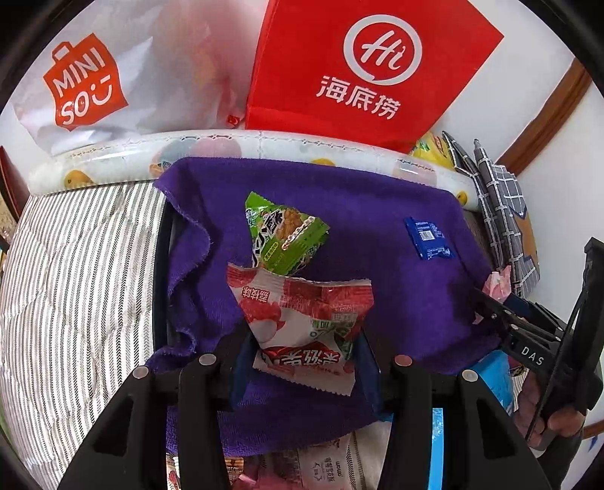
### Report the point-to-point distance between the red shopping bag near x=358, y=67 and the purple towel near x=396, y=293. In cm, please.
That's roughly 22.5 cm.

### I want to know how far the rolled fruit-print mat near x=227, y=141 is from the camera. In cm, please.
Maybe 17.0 cm.

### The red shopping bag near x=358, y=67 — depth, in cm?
About 16.8 cm from the camera.

